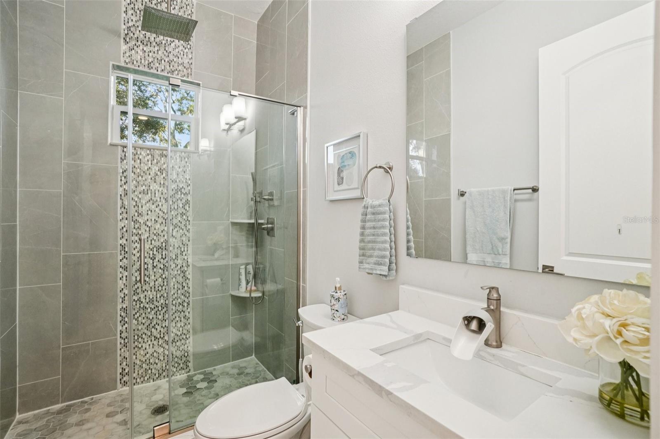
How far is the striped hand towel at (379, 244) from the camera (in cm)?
118.8
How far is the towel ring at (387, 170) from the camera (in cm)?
119.9
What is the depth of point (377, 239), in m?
1.153
